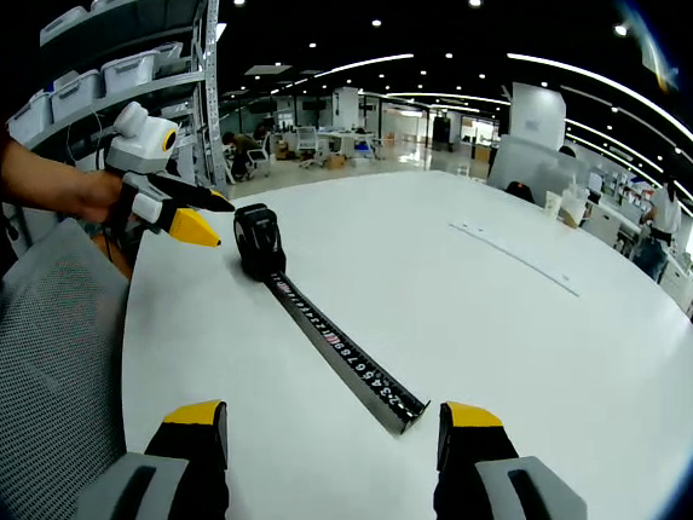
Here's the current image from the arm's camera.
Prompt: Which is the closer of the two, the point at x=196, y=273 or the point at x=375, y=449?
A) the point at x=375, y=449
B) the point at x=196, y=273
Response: A

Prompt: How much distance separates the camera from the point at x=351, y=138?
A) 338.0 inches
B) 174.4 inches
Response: B

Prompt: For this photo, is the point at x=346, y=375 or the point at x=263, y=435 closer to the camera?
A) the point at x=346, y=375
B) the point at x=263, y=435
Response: B

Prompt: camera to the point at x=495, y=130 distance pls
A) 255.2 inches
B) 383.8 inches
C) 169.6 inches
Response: C

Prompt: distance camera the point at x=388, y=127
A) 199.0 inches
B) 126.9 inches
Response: A

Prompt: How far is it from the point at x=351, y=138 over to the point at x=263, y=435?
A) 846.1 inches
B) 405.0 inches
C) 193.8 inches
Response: C

